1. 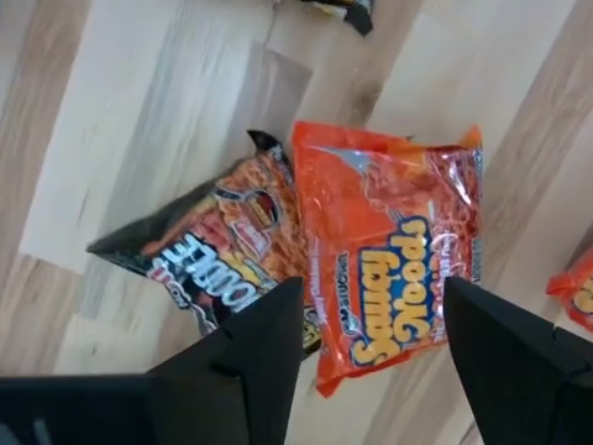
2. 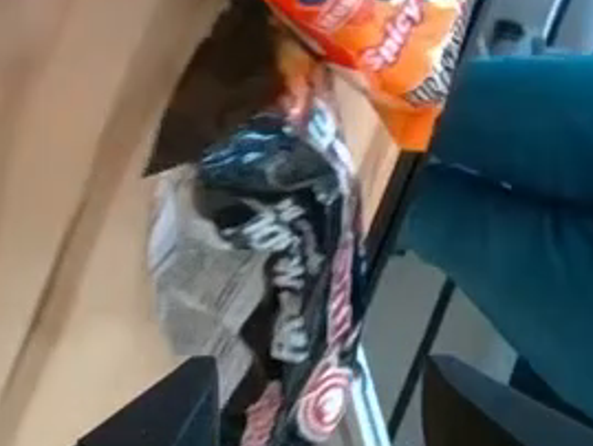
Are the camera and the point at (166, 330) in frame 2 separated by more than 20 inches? no
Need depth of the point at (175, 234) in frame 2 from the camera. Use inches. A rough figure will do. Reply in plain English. 9 inches from the camera.
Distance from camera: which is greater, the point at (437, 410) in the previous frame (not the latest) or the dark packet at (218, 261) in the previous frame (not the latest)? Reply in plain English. The point at (437, 410) in the previous frame (not the latest) is farther.
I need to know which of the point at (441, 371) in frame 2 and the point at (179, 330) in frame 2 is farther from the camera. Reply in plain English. The point at (179, 330) in frame 2, it's more distant.
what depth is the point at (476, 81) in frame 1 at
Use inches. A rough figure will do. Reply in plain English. I'd estimate 10 inches.
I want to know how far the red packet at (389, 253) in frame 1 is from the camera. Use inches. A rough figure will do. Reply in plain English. Around 9 inches.
